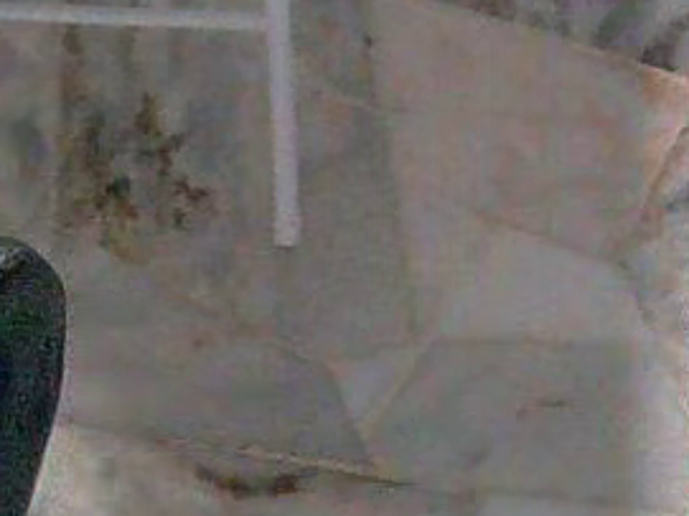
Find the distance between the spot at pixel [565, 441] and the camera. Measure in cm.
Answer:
roughly 75 cm
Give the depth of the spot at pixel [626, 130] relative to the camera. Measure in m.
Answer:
roughly 0.87 m
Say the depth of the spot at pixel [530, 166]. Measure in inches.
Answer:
roughly 34 in
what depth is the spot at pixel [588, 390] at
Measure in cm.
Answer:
roughly 77 cm
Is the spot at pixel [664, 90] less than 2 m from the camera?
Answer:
yes
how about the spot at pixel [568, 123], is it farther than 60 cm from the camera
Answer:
yes
